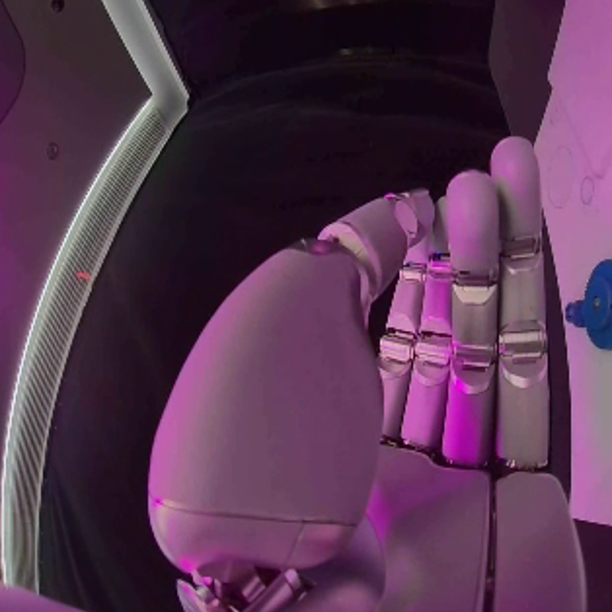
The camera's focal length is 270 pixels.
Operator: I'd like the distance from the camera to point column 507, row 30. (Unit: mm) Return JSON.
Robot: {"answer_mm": 314}
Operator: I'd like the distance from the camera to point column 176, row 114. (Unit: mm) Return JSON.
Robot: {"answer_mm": 1356}
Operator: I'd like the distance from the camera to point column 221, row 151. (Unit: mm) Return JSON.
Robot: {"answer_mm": 1007}
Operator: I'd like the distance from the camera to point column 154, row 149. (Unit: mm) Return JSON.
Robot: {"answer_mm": 1295}
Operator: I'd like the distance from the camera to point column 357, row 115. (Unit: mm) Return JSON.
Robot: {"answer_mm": 778}
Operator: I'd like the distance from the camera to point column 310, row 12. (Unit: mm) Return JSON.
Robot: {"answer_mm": 918}
